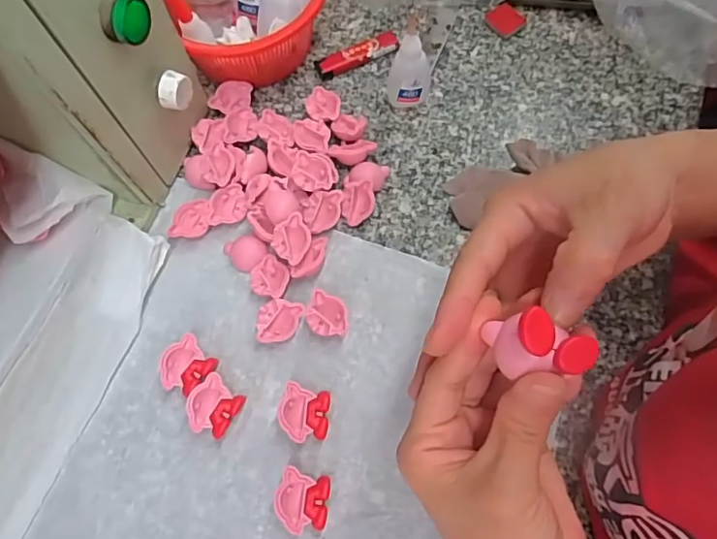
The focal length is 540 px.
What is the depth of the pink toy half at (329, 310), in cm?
38.8
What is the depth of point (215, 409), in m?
0.359
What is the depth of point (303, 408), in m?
0.355
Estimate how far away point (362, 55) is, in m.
0.469
